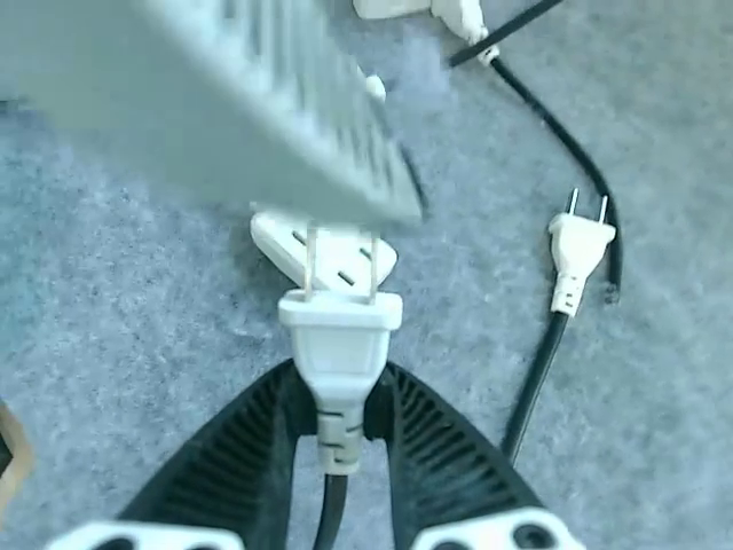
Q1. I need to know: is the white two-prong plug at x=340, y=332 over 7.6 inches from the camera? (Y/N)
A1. N

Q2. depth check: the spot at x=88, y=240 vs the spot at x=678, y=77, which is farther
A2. The spot at x=678, y=77

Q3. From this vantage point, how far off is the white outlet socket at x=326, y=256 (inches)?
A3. 7.2 inches

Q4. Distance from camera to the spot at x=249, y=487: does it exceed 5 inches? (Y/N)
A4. N

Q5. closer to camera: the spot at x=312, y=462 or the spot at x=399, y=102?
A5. The spot at x=312, y=462

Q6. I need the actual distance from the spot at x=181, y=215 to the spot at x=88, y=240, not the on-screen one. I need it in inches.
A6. 1.3 inches

